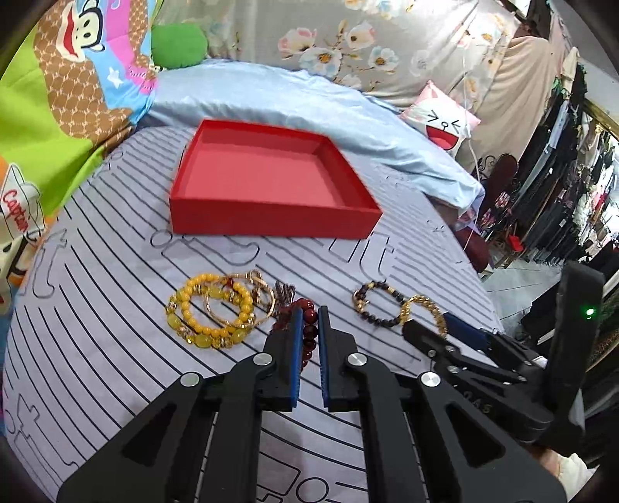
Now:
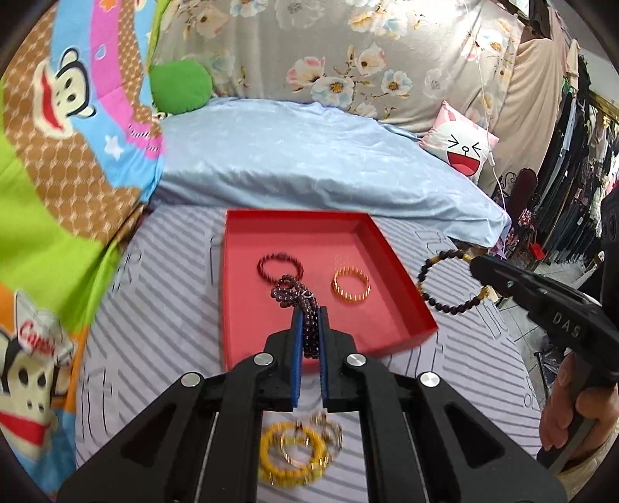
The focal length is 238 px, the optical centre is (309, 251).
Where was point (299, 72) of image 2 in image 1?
[290, 41]
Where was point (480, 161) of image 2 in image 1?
[458, 138]
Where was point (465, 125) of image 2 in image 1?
[446, 103]
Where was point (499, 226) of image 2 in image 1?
[470, 192]
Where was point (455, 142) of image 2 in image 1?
[435, 117]
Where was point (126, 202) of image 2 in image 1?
[118, 117]
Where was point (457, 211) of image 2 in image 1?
[425, 166]
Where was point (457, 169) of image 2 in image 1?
[434, 142]
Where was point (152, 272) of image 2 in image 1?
[130, 163]
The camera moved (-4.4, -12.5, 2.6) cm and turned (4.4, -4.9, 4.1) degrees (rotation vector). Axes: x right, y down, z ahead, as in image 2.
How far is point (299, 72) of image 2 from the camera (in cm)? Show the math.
Same point in image 1: (290, 41)
Lens distortion: too large to triangulate
Estimated depth ≈ 91.3 cm
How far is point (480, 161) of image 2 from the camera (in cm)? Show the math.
Same point in image 1: (458, 138)
Lens distortion: too large to triangulate
Estimated depth ≈ 92.3 cm
